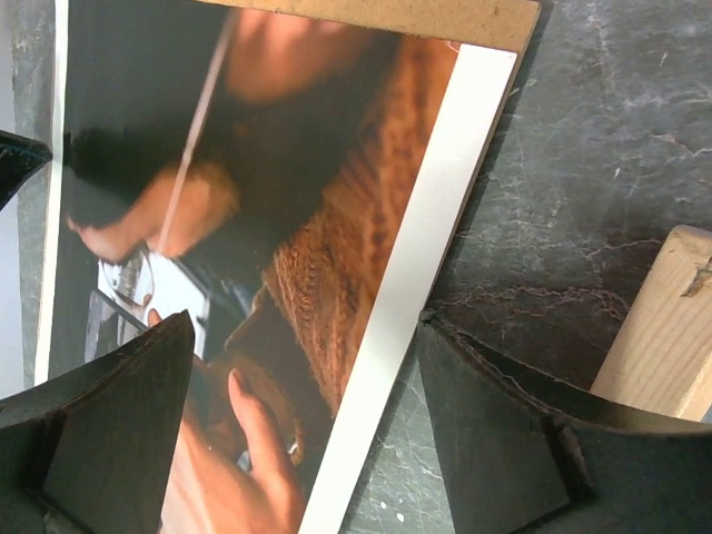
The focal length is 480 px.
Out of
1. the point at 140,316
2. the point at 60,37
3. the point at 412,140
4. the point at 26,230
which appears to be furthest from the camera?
the point at 26,230

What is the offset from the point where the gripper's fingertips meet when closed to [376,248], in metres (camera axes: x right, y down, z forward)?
(0.023, -0.024, 0.018)

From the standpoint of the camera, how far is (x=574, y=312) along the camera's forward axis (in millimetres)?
132

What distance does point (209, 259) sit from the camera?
225 millimetres

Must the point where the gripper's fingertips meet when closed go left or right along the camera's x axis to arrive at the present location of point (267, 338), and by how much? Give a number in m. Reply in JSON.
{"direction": "left", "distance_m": 0.022}

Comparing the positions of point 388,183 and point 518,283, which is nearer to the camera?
point 518,283

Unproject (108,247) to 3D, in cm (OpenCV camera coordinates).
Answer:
(-15.5, -1.2, 28.7)

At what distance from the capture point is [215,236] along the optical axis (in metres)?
0.22

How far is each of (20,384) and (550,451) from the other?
0.60 m

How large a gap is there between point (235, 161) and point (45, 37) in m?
0.23

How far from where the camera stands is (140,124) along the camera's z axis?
25.0cm

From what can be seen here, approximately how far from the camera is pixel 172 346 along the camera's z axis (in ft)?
0.40

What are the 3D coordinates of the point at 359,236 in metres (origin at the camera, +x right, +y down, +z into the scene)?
(0.001, -0.011, 0.171)

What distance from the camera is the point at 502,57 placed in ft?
0.45

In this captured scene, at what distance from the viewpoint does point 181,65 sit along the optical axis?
223 millimetres

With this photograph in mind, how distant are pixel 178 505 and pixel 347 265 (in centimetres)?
19.2

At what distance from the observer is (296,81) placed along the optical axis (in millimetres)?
181

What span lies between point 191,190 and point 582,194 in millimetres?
170

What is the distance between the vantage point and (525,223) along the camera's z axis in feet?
0.45

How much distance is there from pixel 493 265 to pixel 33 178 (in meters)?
0.36

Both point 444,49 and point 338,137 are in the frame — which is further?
point 338,137

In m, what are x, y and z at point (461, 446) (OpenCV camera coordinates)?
(0.023, 0.040, 0.109)

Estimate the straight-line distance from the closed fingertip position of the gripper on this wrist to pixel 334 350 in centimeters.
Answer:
3.8

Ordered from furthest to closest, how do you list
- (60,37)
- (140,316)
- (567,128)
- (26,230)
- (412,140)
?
(26,230), (60,37), (140,316), (412,140), (567,128)

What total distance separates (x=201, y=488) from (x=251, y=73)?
0.688 ft

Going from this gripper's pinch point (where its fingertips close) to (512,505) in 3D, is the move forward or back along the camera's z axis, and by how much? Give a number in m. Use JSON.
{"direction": "back", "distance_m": 0.066}

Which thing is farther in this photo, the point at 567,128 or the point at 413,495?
the point at 413,495
